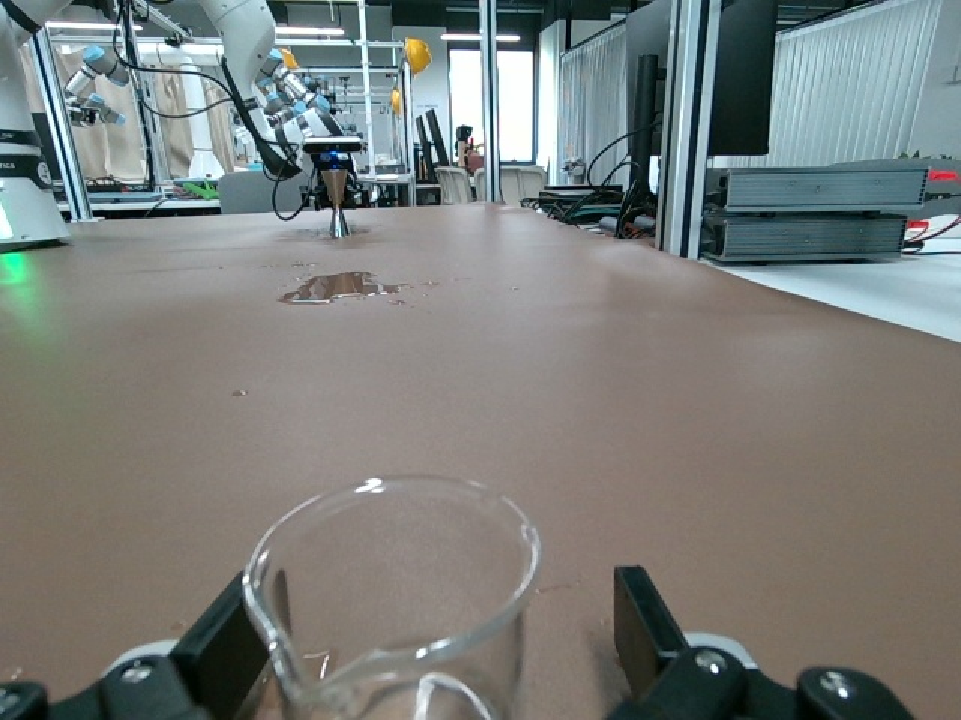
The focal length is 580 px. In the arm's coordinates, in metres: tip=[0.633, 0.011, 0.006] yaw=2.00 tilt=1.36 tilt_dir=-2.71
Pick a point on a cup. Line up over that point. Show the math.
Cup: pixel (394, 593)
Where the gripper would land: (447, 607)
Gap right in the picture ≈ -0.017 m
Gap up in the picture ≈ 0.007 m
Picture right, in the arm's axes = (cos(yaw), sin(yaw)) = (cos(2.00), sin(2.00)) = (-0.416, 0.909)
Picture up, in the arm's axes = (-sin(yaw), cos(yaw)) = (-0.909, -0.416)
Move = gap right * picture right + gap up * picture up = -0.017 * (-0.416, 0.909) + 0.007 * (-0.909, -0.416) = (0.001, -0.018) m
Goal = tip + move = (0.633, 0.011) + (0.001, -0.018) = (0.634, -0.007) m
Length of the move = sqrt(0.001^2 + (-0.018)^2) = 0.018 m
Lined up already (within 0.02 m)? 0.018 < 0.02, so yes
